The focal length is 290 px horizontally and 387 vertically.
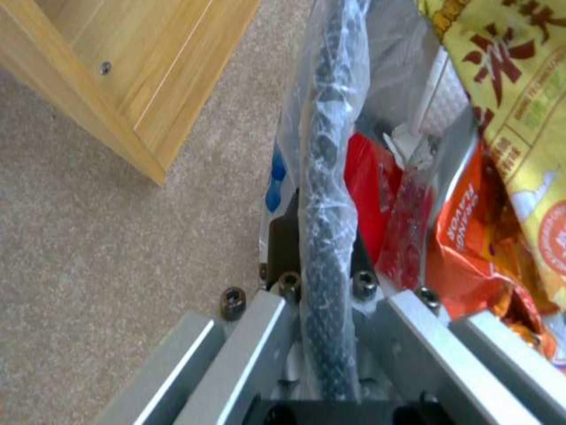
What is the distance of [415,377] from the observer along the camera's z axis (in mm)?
78

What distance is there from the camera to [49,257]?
379 millimetres

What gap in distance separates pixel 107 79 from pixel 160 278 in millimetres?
190

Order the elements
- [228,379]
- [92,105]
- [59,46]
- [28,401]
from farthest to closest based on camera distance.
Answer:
[28,401]
[92,105]
[59,46]
[228,379]

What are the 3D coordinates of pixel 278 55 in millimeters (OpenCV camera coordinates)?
(-7, -183, 441)

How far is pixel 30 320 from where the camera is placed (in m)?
0.360

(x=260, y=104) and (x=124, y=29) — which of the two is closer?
(x=124, y=29)

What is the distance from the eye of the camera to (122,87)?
330 millimetres

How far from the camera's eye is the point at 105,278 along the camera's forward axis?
0.372m

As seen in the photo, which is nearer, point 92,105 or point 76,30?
point 92,105

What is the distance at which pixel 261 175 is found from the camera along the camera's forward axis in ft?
1.328

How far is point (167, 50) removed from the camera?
1.122ft

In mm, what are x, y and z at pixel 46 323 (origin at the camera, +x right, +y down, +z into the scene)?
(-298, 102, 359)

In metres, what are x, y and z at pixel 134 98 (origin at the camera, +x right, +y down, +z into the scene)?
(-0.170, -0.100, 0.327)

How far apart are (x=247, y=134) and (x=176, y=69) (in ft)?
0.372

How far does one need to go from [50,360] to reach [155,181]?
0.206 meters

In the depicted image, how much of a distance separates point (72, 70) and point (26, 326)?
273 millimetres

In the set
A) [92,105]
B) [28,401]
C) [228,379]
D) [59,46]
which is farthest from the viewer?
[28,401]

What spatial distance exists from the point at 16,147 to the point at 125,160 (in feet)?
0.539

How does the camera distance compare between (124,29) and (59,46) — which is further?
(124,29)

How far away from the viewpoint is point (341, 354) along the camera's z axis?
89 mm

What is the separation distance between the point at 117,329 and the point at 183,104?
232 mm

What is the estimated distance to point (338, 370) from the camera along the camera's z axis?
89mm
